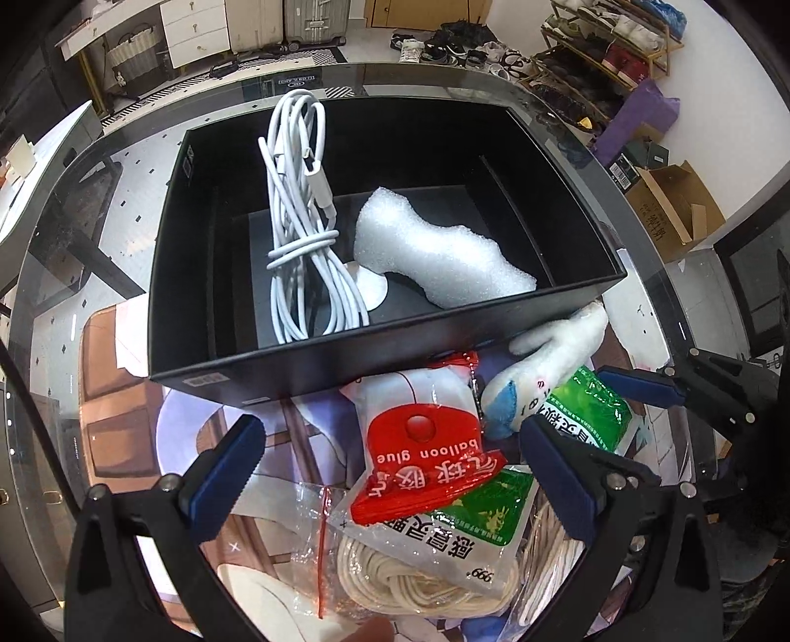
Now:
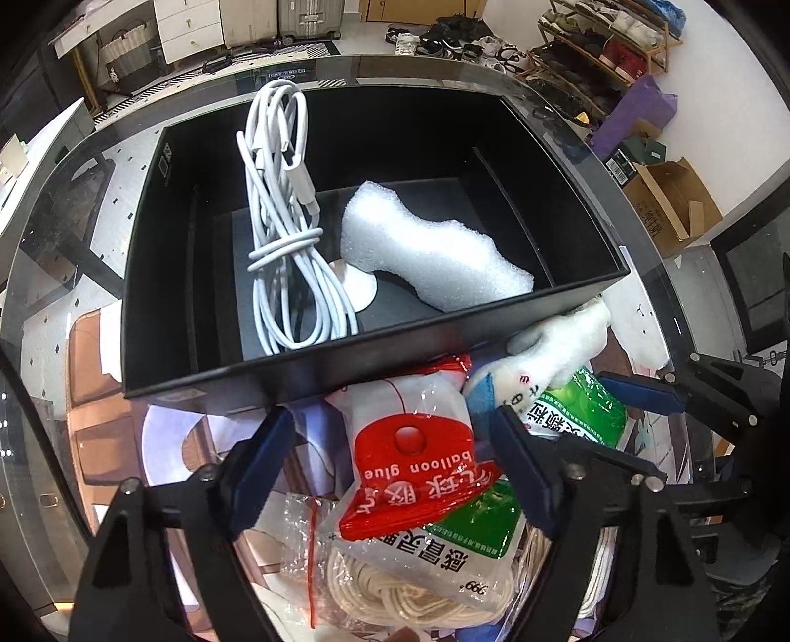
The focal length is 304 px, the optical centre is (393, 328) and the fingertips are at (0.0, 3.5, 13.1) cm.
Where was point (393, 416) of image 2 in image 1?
[404, 406]
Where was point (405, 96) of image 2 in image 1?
[415, 107]
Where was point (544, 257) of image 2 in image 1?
[546, 260]
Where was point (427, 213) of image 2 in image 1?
[436, 218]
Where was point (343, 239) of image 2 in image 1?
[357, 242]
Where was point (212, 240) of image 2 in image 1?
[231, 240]
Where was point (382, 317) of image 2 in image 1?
[392, 317]
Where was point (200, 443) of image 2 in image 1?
[215, 434]
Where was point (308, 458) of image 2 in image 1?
[319, 449]
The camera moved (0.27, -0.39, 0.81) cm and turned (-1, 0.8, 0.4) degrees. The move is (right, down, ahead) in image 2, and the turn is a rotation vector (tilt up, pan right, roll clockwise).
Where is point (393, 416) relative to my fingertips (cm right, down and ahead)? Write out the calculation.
Same point in image 1: (404, 406)
Lens distortion: small
With the camera's turn undone = (404, 406) rotated by (1, -0.8, -0.4) degrees = (400, 400)
Disparity in y = 400 - 416 = -16 px
Pixels from centre = 400 - 328 = 72 px
Depth = (focal length × move down - pixels from centre × move ahead) / disparity = (304 × (-0.39) - 72 × 0.81) / (-16) = (-118.56 - 58.32) / (-16) = -176.88 / (-16) = 11.1 cm
Right of the camera = (x - centre x) × depth / focal length = (393 - 393) × 11.1 / 304 = 0.0 cm
Down from the camera = (y - centre y) × depth / focal length = (416 - 328) × 11.1 / 304 = 3.2 cm
From the fingertips = (right, down, depth) - fingertips = (0.0, 3.2, 11.1) - (0.0, 3.5, 13.1) = (0.0, -0.3, -2.0) cm
Between the fingers? yes
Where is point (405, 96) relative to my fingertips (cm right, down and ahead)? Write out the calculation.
Same point in image 1: (415, 107)
Lens distortion: too large to triangulate
Depth ≈ 11.3 cm
Right of the camera ≈ 0.6 cm
Down from the camera ≈ -11.0 cm
From the fingertips = (right, down, depth) - fingertips = (0.6, -11.0, 11.3) - (0.0, 3.5, 13.1) = (0.6, -14.5, -1.8) cm
Between the fingers? no
